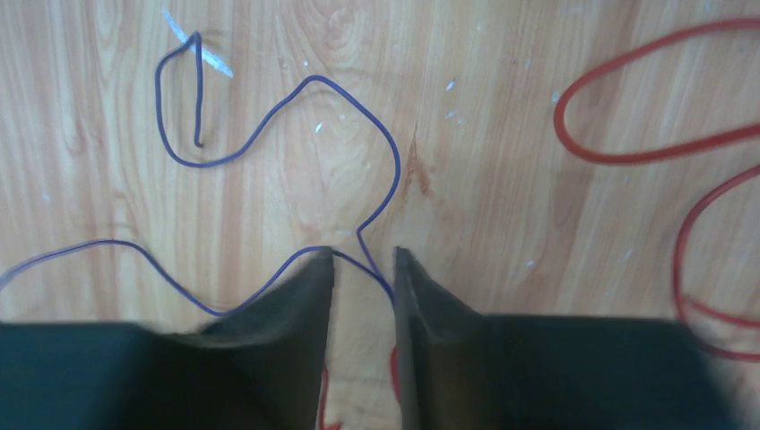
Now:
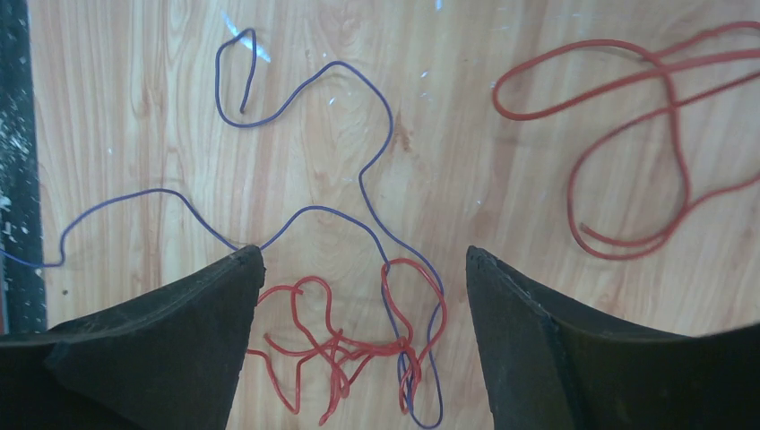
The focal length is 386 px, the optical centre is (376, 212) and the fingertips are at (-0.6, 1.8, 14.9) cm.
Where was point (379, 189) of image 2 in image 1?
[389, 245]
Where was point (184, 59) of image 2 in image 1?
[121, 77]
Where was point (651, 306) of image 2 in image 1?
out of view
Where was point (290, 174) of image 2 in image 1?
[269, 225]
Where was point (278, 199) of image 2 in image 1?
[255, 257]
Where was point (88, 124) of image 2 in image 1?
[15, 164]
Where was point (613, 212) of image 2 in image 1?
[740, 279]
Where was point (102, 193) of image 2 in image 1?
[44, 248]
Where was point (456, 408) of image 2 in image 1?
out of view
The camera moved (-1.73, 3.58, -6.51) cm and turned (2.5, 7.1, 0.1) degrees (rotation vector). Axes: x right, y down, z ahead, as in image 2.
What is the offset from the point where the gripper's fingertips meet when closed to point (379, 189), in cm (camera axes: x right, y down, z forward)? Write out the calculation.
Match in image 1: (389, 245)
Lens distortion: small
Without the rotation = (389, 245) rotated by (-2.5, -7.1, -0.1) degrees = (341, 262)
Parallax in y = 262 - 189 = 73 px
Pixels from centre = 262 - 212 = 50 px
Depth = (focal length * move down - pixels from centre * move ahead) / parallax = (386 * 3.58 - 50 * (-6.51)) / 73 = (1381.88 - (-325.5)) / 73 = 1707.38 / 73 = 23.4 cm
Right of the camera = (x - centre x) * depth / focal length = (379 - 376) * 23.4 / 386 = 0.2 cm
Down from the camera = (y - centre y) * depth / focal length = (189 - 212) * 23.4 / 386 = -1.4 cm
From the fingertips = (right, down, depth) - fingertips = (0.2, -1.4, 23.4) - (-0.6, 1.8, 14.9) = (0.8, -3.2, 8.5) cm
Between the fingers? no
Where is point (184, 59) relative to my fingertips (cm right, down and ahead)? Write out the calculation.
Match in image 1: (121, 77)
Lens distortion: small
Without the rotation = (121, 77) rotated by (-2.5, -7.1, -0.1) degrees = (50, 84)
Parallax in x = 50 - 184 = -134 px
Pixels from centre = 50 - 376 = -326 px
Depth = (focal length * move right - pixels from centre * move ahead) / parallax = (386 * (-1.73) - (-326) * (-6.51)) / (-134) = (-667.78 - 2122.26) / (-134) = -2790.04 / (-134) = 20.8 cm
Right of the camera ≈ -10.5 cm
Down from the camera ≈ -8.4 cm
From the fingertips = (right, down, depth) - fingertips = (-10.5, -8.4, 20.8) - (-0.6, 1.8, 14.9) = (-9.9, -10.2, 5.9) cm
Between the fingers? no
